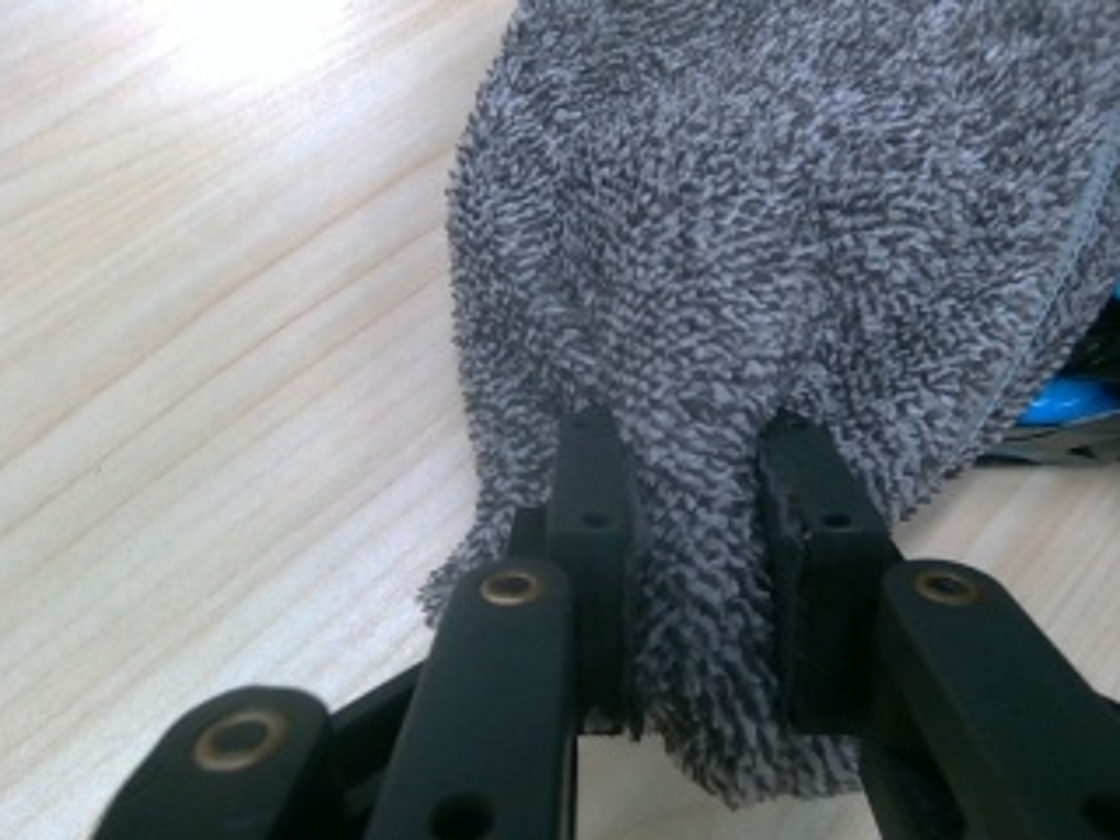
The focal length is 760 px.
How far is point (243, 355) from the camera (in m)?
0.150
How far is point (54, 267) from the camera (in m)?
0.153
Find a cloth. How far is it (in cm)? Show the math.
Position in the image: (813, 225)
Endpoints: (461, 150), (999, 435)
Span in pixels = sqrt((999 - 461)^2 + (435 - 150)^2) = 609 px
True span: about 9.5 cm
Distance = focal length * true span / span in pixels = 760 * 9.5 / 609 = 11.9 cm
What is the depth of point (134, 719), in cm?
12.5
